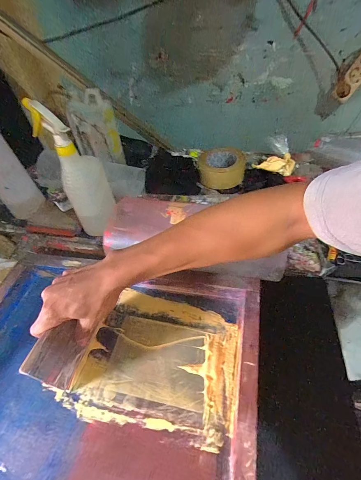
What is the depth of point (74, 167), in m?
0.45
